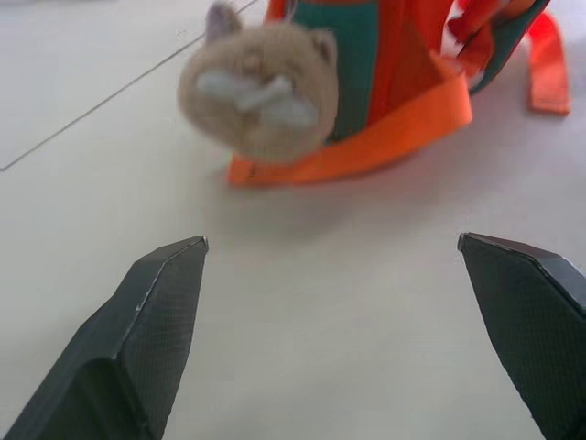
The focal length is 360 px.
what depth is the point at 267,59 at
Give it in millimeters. Roughly 142 millimeters from the viewpoint.
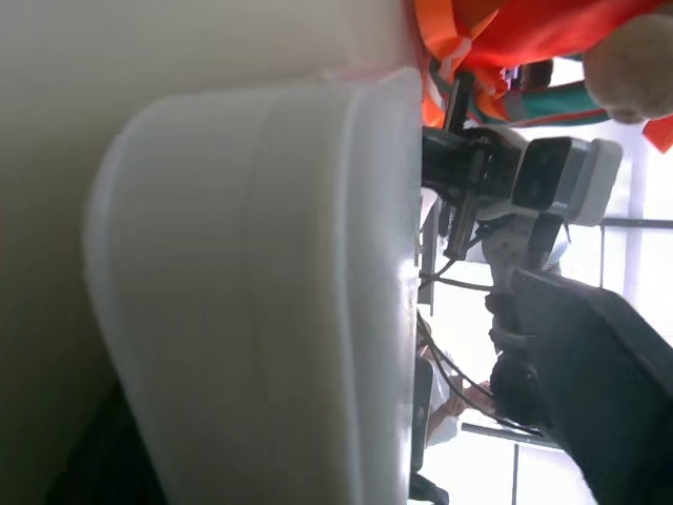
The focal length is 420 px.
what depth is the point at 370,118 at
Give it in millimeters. Roughly 64 millimeters from the viewpoint.
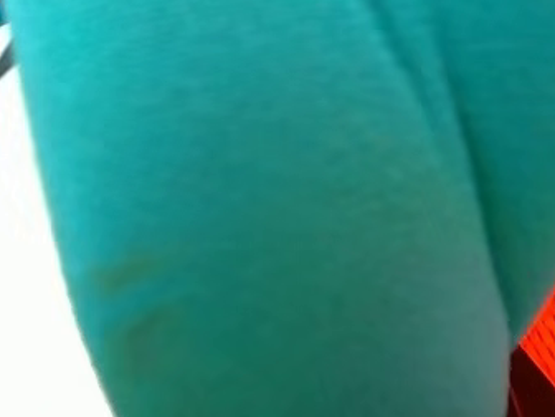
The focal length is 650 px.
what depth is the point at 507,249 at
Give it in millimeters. Roughly 60 millimeters from the viewpoint.
